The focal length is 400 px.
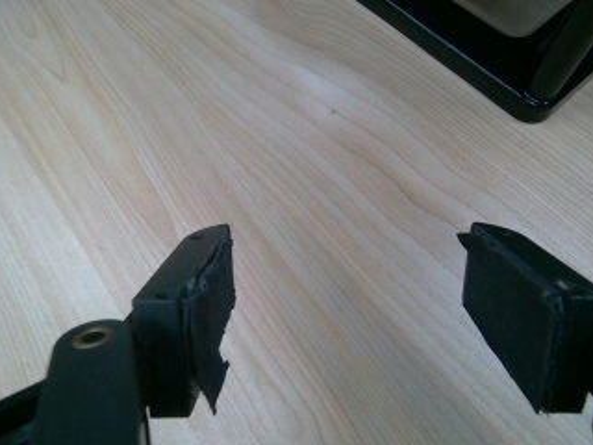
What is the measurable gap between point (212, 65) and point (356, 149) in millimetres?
107

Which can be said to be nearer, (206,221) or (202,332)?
(202,332)

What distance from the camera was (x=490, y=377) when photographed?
16.6 centimetres

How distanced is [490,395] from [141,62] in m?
0.266

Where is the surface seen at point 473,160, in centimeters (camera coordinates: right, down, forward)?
(9.2, -3.2, 20.4)

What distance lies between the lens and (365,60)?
0.237m

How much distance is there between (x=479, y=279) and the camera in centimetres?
8.8

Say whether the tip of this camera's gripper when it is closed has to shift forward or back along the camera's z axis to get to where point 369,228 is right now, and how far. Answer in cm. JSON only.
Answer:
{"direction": "forward", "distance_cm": 8.5}

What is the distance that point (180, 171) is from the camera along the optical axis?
0.222m

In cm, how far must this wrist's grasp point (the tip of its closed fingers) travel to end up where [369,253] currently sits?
8.4

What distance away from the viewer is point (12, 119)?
0.826ft

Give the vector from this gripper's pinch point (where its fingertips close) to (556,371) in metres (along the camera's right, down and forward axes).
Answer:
(0.030, 0.019, -0.046)

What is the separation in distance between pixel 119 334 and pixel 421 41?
0.758 ft

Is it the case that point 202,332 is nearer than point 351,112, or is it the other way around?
point 202,332

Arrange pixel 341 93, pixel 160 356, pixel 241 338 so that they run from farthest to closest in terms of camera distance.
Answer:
pixel 341 93
pixel 241 338
pixel 160 356

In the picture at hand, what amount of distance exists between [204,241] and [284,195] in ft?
0.395

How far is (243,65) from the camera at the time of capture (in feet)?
0.809

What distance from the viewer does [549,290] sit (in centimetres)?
6.5

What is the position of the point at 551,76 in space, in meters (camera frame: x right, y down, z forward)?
(0.126, -0.072, 0.191)

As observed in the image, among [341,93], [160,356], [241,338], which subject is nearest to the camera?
[160,356]

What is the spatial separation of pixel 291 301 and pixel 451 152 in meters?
0.113

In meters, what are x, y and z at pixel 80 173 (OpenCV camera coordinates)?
(-0.120, -0.027, 0.230)

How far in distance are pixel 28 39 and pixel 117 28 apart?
0.201ft

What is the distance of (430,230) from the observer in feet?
0.632

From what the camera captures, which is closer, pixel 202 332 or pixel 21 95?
pixel 202 332

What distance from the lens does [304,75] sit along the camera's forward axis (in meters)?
0.238

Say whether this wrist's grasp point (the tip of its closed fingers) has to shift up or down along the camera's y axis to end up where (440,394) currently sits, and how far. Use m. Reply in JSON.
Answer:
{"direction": "down", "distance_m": 0.066}
